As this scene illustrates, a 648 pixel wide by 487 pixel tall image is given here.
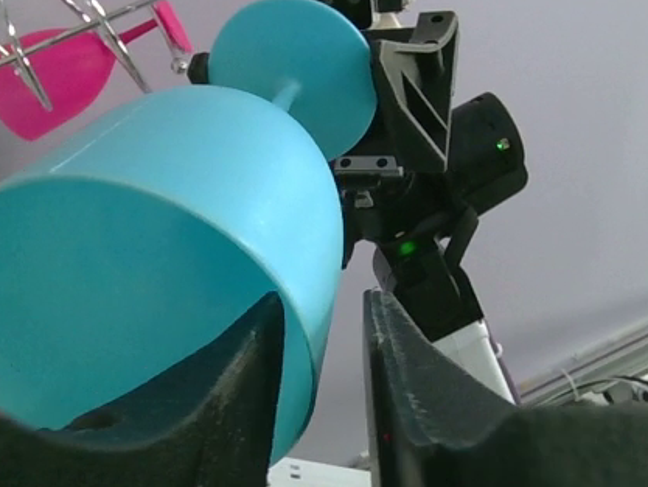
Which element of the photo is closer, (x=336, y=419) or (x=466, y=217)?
(x=466, y=217)

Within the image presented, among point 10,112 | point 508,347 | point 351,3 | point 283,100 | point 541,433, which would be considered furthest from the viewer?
point 508,347

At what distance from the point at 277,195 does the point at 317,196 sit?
0.069 ft

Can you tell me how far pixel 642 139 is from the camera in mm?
738

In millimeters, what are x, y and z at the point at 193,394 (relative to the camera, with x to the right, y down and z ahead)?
(-18, 21, 85)

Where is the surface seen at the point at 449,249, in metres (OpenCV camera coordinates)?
(0.087, 0.004, 0.416)

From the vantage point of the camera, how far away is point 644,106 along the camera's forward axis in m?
0.73

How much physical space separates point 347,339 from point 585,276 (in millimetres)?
320

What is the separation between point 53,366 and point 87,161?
0.06 meters

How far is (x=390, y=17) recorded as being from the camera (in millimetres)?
383

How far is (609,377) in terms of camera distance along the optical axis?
30.75 inches

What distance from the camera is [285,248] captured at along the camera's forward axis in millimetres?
141

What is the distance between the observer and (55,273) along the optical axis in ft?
0.52

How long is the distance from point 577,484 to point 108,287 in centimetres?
15.3

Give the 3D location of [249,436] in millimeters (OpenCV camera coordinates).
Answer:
(-12, 31, 98)

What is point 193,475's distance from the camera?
0.211 feet

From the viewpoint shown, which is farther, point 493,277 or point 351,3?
point 493,277

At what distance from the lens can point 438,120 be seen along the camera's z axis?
11.65 inches

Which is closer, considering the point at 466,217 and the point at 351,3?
the point at 351,3

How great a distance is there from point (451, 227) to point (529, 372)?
0.47 metres

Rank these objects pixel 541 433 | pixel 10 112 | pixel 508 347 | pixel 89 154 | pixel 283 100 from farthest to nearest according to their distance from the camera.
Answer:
pixel 508 347, pixel 10 112, pixel 283 100, pixel 89 154, pixel 541 433

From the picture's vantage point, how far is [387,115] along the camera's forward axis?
0.856 feet

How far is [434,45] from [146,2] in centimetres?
28.8
